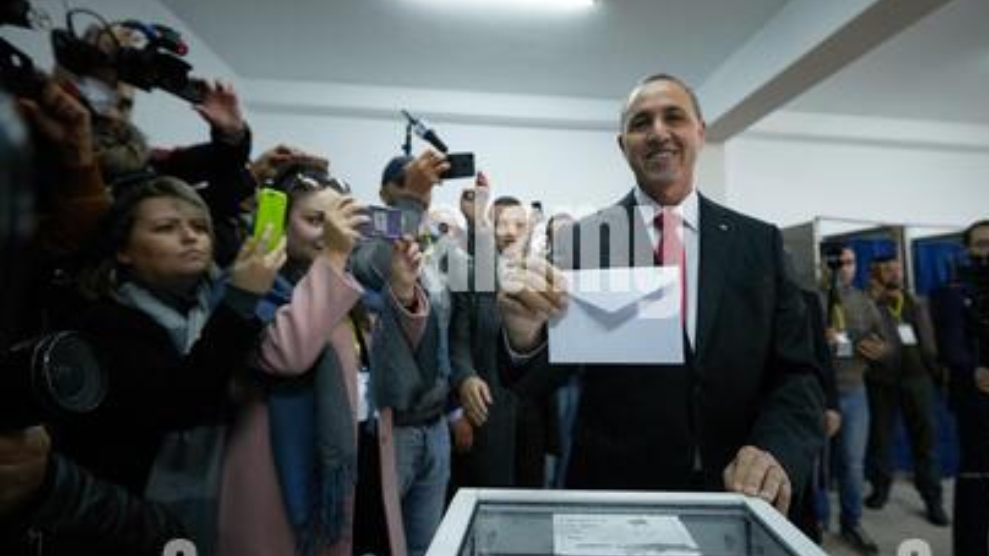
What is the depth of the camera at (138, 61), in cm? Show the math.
Endpoints: (51, 44), (204, 80)
True size ~ 28.7 cm
Size in the image = sqrt((204 - 51)**2 + (80 - 44)**2) = 157 px
Focal length ~ 510 px
Depth = focal length * true size / size in the image = 510 * 28.7 / 157 = 93.2 cm
